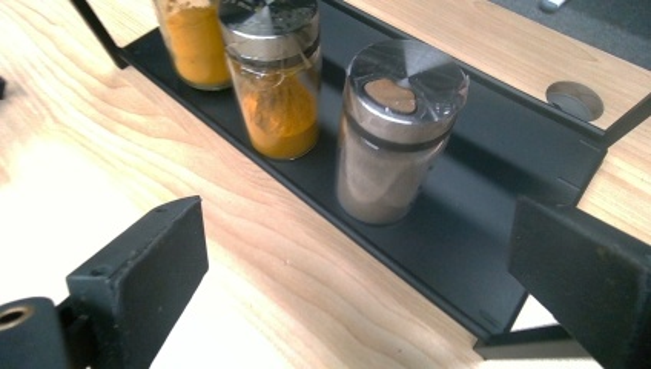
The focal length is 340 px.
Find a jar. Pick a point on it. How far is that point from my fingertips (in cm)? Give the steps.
Where the fingertips would meet: pixel (351, 204), depth ≈ 11.2 cm
Jar: pixel (269, 28), depth ≈ 18.5 cm
Forward = object depth - fingertip depth = 18.5 - 11.2 = 7.3 cm
Right of the fingertips ≈ -4.0 cm
Down from the fingertips ≈ -9.3 cm
Distance = √(forward² + right² + down²) = √(7.3² + (-4.0)² + (-9.3)²) = 12.5 cm
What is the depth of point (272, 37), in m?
0.183
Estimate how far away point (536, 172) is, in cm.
27.2
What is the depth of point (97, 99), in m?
0.317
